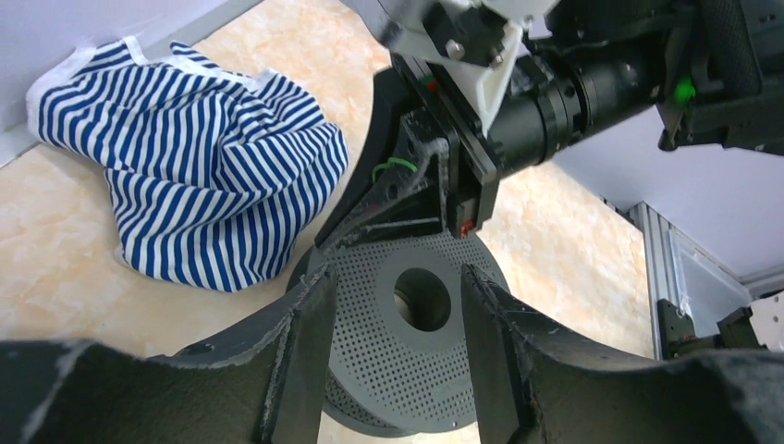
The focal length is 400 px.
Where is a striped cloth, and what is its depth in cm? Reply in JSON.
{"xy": [216, 145], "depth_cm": 34.0}
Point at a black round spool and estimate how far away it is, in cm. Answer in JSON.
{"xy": [398, 379], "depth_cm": 28.5}
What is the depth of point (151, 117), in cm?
33.5
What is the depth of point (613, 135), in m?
0.693
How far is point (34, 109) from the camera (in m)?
0.295
